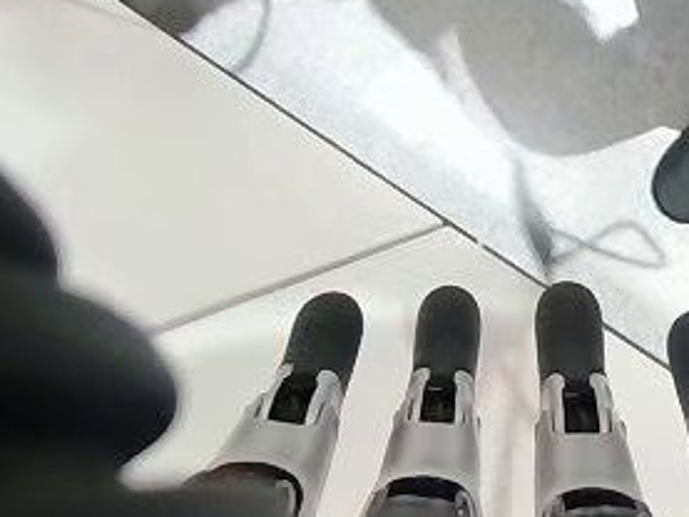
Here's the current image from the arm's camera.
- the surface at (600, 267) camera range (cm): 54.9
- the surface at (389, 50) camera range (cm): 59.6
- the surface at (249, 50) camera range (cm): 63.5
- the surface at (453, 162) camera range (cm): 58.2
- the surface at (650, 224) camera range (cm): 53.5
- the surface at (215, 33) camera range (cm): 64.6
